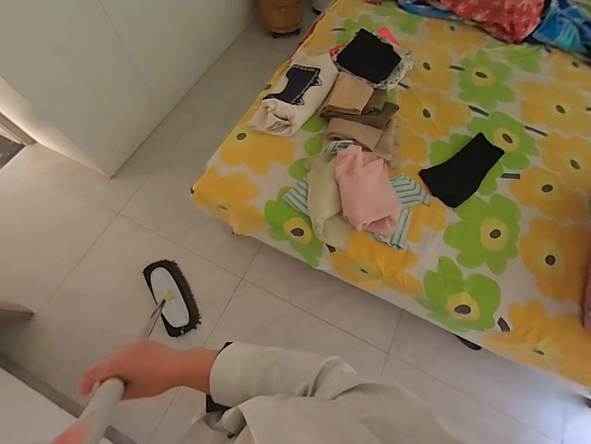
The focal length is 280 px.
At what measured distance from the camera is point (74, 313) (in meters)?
1.534

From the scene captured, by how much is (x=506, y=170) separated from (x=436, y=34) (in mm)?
854

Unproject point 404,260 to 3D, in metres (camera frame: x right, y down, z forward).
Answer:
(0.384, 0.134, 0.993)

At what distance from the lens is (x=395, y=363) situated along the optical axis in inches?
54.80

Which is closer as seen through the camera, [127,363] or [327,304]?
[127,363]

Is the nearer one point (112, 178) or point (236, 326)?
point (236, 326)

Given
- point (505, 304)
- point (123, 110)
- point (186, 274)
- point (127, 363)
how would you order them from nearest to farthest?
point (127, 363) → point (505, 304) → point (186, 274) → point (123, 110)

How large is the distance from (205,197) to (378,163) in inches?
27.24

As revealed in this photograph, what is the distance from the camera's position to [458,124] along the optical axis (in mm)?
1226

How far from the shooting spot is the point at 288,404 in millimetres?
292

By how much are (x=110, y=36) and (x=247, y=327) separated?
1.723 meters

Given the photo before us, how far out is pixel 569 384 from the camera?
4.076 ft

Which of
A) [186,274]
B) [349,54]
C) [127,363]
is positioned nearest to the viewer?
[127,363]

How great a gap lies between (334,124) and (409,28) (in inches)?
34.61

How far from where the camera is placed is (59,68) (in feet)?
4.664

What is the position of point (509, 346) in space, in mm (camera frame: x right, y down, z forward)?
(752, 439, 996)

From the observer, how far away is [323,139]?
3.791 feet

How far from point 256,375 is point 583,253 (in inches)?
49.18

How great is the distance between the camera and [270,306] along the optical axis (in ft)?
4.841

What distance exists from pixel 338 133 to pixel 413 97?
49.1cm

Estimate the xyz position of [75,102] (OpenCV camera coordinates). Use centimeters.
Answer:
(-118.0, -64.3, 151.8)

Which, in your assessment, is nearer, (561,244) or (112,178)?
(561,244)

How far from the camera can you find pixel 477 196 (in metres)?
1.110
